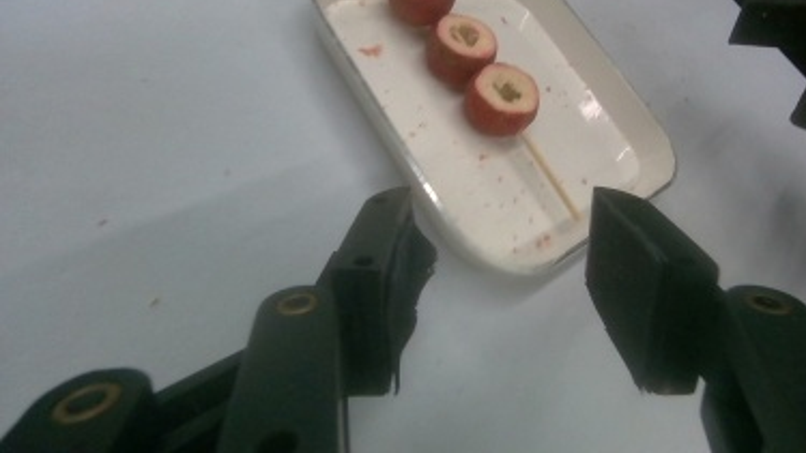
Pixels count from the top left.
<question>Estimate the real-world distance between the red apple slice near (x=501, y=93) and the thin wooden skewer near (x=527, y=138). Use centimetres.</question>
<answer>Roughly 2.9 centimetres in a straight line.</answer>
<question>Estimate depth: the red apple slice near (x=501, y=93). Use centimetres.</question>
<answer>Around 19.0 centimetres.</answer>
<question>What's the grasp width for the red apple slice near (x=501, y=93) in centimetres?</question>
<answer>3.1 centimetres wide.</answer>
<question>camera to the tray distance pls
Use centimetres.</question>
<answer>18.5 centimetres, roughly.</answer>
